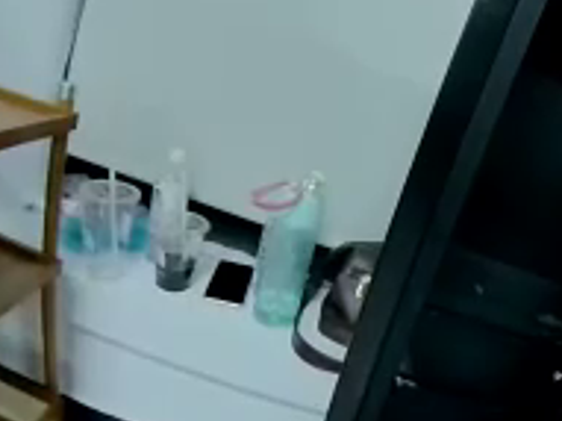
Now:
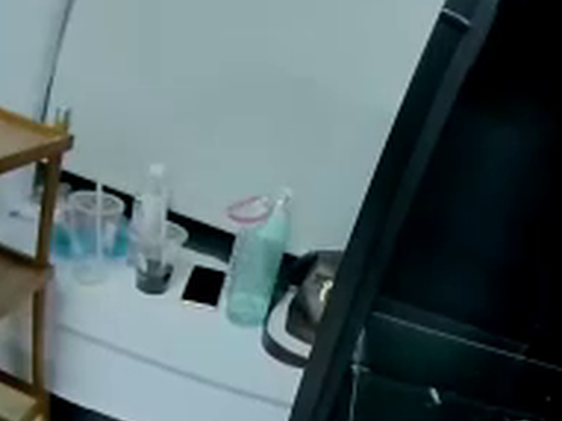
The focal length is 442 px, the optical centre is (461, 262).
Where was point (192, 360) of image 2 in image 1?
[217, 363]
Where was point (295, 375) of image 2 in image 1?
[329, 379]
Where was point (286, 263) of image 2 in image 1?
[319, 256]
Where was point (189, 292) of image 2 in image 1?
[213, 289]
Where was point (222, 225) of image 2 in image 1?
[248, 214]
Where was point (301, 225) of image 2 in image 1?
[335, 213]
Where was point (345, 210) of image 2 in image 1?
[384, 197]
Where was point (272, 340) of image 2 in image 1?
[303, 341]
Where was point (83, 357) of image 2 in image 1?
[99, 359]
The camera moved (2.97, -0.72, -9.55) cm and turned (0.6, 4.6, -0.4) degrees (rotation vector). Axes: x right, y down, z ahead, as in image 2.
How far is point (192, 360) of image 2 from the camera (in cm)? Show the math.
Same point in image 1: (217, 363)
Lens distortion: too large to triangulate
Depth ≈ 75.3 cm
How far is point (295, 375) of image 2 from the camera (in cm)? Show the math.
Same point in image 1: (329, 379)
Lens distortion: too large to triangulate
Depth ≈ 78.8 cm
